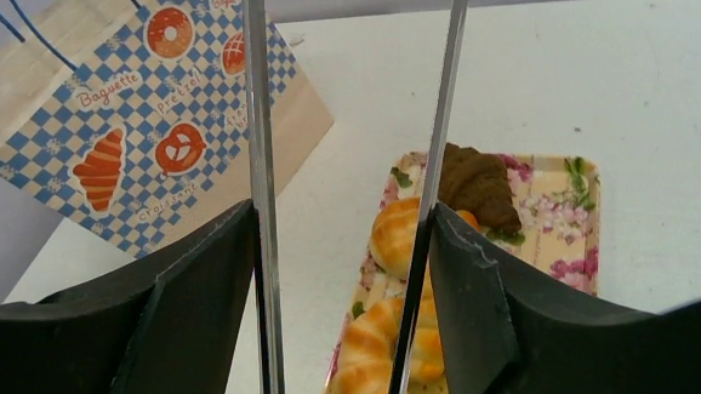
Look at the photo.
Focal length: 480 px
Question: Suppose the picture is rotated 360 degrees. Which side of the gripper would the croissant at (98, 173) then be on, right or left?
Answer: left

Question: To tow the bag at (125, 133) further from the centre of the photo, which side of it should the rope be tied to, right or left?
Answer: left

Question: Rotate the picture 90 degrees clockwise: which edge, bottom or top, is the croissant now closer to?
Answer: top

